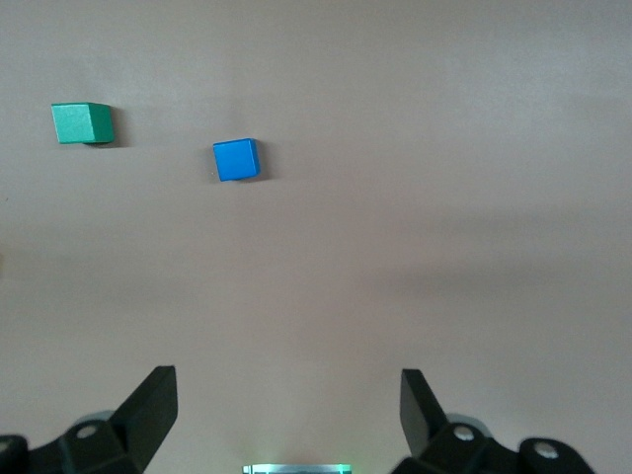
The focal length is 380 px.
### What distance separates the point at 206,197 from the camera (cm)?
The depth is 56.0cm.

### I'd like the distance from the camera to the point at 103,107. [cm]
It's roughly 51.0cm from the lens.

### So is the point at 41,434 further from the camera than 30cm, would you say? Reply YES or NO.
YES.

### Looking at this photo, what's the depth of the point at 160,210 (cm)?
Its depth is about 56.4cm.

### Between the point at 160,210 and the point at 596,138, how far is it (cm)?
Somewhere around 64.3cm.

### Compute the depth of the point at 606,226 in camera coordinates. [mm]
About 576mm.

